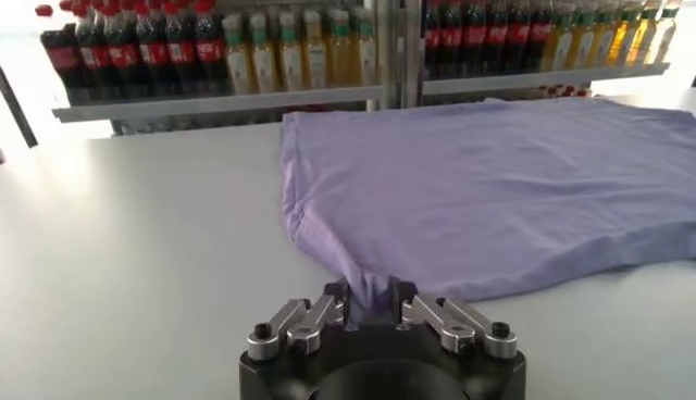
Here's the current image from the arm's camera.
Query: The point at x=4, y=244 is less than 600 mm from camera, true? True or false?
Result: True.
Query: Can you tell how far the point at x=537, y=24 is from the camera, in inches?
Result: 41.9 in.
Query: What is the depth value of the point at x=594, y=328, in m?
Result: 0.234 m.
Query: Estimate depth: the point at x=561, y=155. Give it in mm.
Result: 429 mm.
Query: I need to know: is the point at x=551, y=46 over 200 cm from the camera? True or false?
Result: False.
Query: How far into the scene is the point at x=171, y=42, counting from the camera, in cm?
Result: 92.0 cm.
